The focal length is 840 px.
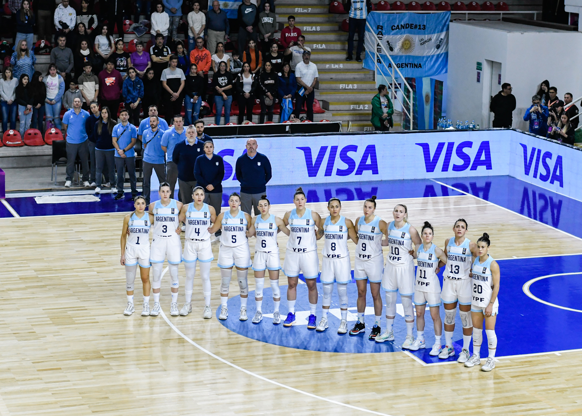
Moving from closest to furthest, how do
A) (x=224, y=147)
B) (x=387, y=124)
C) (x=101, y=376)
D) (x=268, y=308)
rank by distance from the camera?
(x=101, y=376), (x=268, y=308), (x=224, y=147), (x=387, y=124)

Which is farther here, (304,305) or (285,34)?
(285,34)

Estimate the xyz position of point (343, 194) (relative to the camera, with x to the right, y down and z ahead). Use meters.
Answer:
(1.23, -0.32, 19.61)

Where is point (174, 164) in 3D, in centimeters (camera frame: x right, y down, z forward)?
(-234, -87, 1680)

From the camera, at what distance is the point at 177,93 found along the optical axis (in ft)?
70.6

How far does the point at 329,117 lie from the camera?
2441 centimetres

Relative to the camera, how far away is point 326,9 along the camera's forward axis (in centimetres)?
2770

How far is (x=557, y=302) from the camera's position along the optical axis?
41.8ft

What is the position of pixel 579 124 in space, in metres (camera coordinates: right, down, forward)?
(8.17, -2.38, 23.78)

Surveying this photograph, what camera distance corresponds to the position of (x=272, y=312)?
40.5ft

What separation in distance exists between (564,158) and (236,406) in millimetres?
12793

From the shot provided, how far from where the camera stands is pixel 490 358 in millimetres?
10219

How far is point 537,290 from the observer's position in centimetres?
1327

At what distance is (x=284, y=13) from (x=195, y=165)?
547 inches

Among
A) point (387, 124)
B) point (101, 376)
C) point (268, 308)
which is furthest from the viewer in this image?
point (387, 124)

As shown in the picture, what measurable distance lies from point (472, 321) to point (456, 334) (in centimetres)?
127

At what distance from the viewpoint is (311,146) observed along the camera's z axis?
20.4 meters

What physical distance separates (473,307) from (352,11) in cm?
1664

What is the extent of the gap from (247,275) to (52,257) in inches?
167

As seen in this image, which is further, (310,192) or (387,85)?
(387,85)

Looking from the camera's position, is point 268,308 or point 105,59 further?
point 105,59

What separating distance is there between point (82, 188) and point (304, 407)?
38.4ft

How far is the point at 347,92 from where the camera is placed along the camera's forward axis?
84.0 ft
